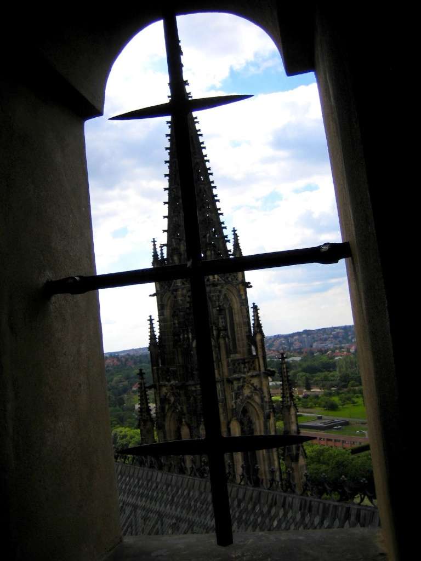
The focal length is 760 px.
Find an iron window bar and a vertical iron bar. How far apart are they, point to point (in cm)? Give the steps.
Iron window bar: pixel (198, 288), depth ≈ 171.0 cm
Vertical iron bar: pixel (199, 282), depth ≈ 170.8 cm
Offset in the image plane ≈ 1.4 cm
Depth offset = 171.0 − 170.8 = 0.2 cm
Total distance = √(offset in the image plane² + depth offset²) = √(1.4² + 0.2²) = 1.4 cm
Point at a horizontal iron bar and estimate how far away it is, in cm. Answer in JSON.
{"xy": [202, 269], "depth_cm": 171.4}
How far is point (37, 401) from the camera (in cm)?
156.7
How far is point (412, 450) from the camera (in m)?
1.262
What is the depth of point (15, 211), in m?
1.595
